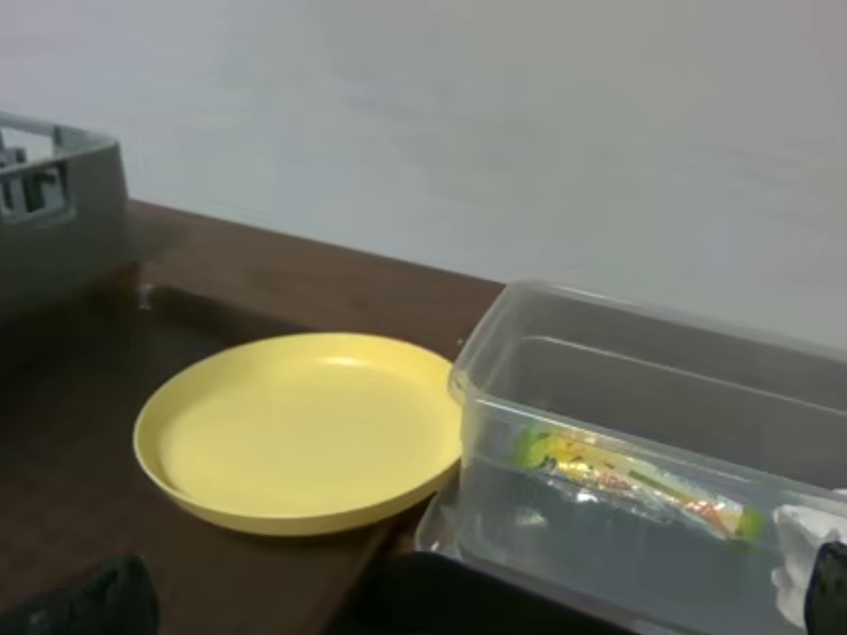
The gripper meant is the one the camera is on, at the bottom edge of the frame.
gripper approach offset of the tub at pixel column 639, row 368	27 centimetres
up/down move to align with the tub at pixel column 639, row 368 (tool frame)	down 9 centimetres
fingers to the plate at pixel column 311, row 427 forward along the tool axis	27 centimetres
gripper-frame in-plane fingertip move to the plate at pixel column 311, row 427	left 9 centimetres and down 13 centimetres
